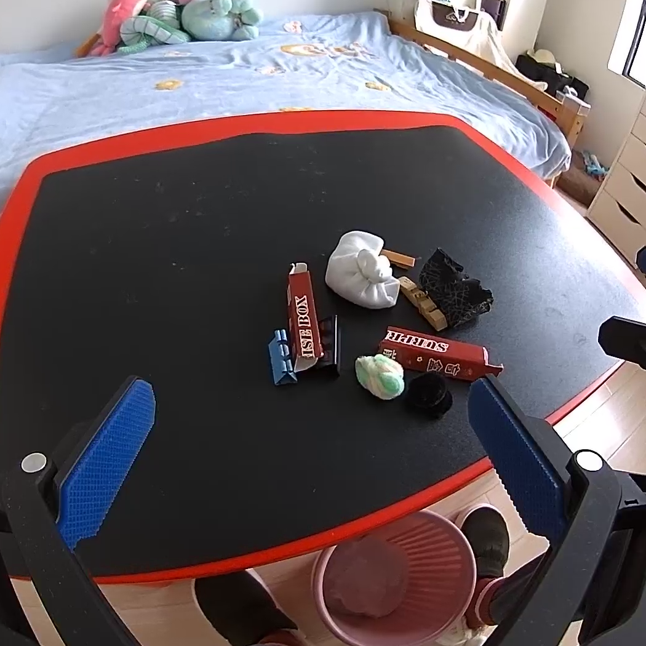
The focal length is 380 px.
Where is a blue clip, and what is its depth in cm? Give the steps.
Location: (281, 360)
Edges: (276, 330), (285, 383)
Apparent size = sqrt((285 - 276)^2 + (383 - 330)^2) = 54 px
True size ≈ 3.6 cm
Depth = focal length * true size / apparent size = 380 * 3.6 / 54 = 25.3 cm
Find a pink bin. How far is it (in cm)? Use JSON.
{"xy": [438, 552], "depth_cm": 42.2}
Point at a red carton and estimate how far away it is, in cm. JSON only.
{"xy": [418, 352], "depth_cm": 25.6}
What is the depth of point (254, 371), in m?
0.249
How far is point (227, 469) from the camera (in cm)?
20.1
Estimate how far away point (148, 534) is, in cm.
16.5
